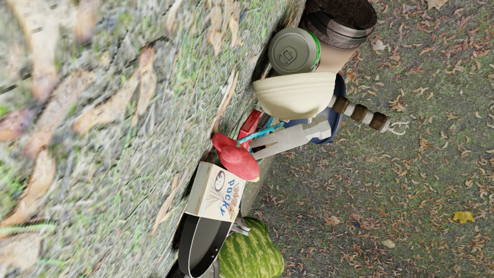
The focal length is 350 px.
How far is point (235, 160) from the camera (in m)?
0.55
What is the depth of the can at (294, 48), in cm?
68.6
